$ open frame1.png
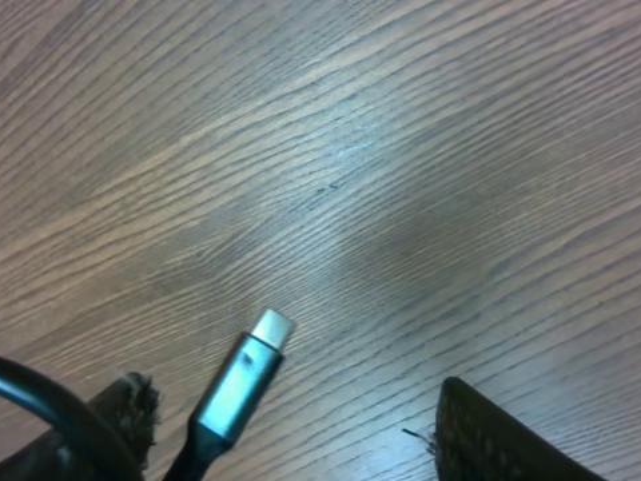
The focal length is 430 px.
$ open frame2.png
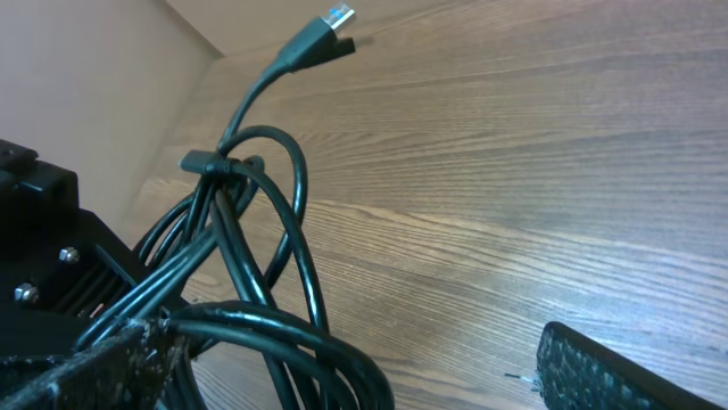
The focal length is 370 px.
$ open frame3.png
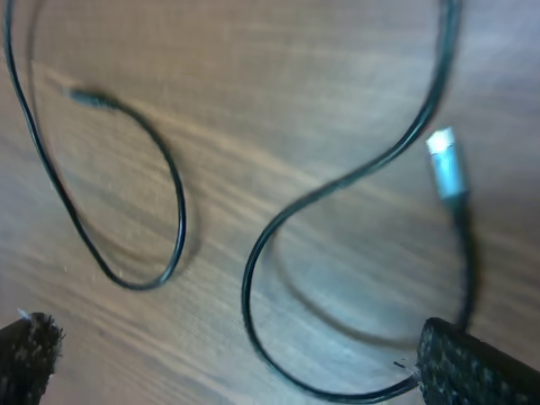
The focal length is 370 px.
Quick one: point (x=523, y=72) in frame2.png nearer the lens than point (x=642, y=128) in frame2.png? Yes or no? No.
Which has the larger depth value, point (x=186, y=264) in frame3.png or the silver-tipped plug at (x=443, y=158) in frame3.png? Point (x=186, y=264) in frame3.png.
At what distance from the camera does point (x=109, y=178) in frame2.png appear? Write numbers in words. Eighty-eight centimetres.
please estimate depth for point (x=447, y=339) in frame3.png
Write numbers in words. Nine centimetres.
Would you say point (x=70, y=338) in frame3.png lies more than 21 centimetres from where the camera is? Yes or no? Yes.
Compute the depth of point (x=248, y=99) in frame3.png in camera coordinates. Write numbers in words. Twenty centimetres.
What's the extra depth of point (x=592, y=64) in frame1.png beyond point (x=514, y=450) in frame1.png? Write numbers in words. Nineteen centimetres.
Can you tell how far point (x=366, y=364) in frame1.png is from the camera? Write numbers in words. Twenty-nine centimetres.
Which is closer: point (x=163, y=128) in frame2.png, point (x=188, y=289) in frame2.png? Point (x=188, y=289) in frame2.png.
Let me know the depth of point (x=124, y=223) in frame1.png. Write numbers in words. Thirty centimetres.
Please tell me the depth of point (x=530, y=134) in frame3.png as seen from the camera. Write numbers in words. Fifteen centimetres.
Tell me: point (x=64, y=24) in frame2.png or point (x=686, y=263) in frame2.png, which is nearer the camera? Point (x=686, y=263) in frame2.png.
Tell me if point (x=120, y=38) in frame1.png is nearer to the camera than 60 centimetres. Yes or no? Yes.
